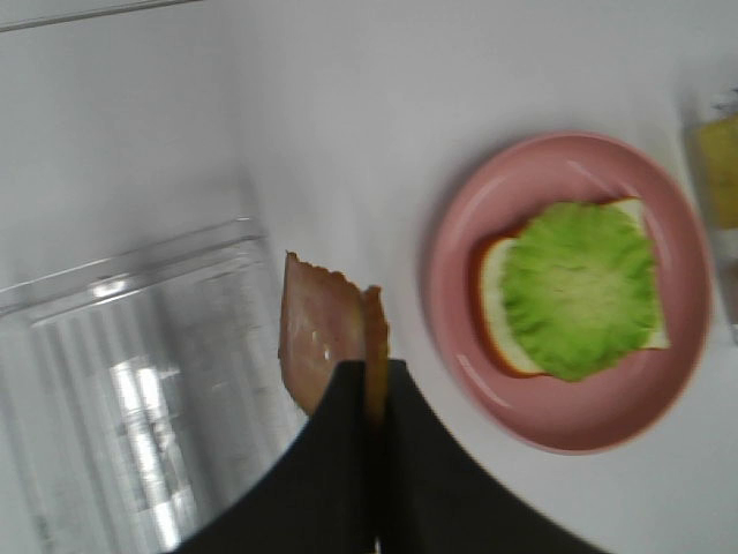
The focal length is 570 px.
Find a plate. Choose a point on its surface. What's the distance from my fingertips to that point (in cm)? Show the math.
Where the fingertips would meet: at (366, 401), depth ≈ 12.1 cm
Plate: at (593, 414), depth ≈ 38.7 cm
Forward = object depth - fingertip depth = 38.7 - 12.1 = 26.6 cm
Right of the fingertips ≈ 15.3 cm
Down from the fingertips ≈ 7.8 cm
Total distance = √(forward² + right² + down²) = √(26.6² + 15.3² + 7.8²) = 31.7 cm
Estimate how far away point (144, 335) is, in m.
0.33
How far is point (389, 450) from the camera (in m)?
0.09
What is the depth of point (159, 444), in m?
0.32
